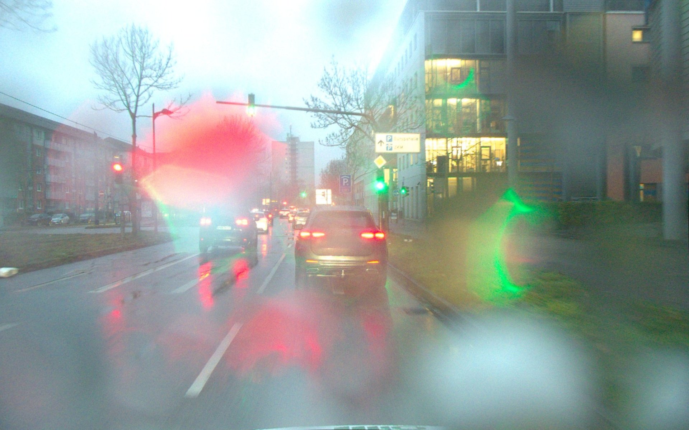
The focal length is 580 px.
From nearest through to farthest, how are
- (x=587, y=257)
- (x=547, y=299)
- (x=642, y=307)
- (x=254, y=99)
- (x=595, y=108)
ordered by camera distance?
(x=642, y=307) → (x=547, y=299) → (x=587, y=257) → (x=254, y=99) → (x=595, y=108)

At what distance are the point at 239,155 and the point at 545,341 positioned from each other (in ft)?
202

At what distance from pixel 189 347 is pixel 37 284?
6.96 meters

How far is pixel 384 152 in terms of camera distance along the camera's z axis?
25060 millimetres

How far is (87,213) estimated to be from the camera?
54.7 m

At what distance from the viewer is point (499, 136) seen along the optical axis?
2443cm

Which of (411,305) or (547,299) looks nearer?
(547,299)

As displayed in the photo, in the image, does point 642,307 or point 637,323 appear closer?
point 637,323

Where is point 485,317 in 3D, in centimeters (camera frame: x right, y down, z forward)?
(175, 131, 747)

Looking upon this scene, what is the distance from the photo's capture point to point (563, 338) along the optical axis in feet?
19.3

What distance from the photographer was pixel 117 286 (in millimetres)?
11237

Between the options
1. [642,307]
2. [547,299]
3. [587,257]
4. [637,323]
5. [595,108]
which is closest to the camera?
[637,323]

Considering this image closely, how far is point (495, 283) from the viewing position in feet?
32.3

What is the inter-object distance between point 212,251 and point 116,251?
3.49 meters

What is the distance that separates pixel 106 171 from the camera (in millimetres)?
55206

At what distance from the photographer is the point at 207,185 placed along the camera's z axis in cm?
1982

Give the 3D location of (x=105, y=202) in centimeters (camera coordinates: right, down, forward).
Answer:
(-2337, -80, 5539)

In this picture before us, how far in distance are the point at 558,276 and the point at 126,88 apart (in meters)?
23.0

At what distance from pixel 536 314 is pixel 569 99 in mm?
51495

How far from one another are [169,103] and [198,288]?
17.8m

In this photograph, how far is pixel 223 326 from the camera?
7.58 metres

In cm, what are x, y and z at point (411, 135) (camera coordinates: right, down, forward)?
(265, -314, 2504)

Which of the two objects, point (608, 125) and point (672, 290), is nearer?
point (672, 290)
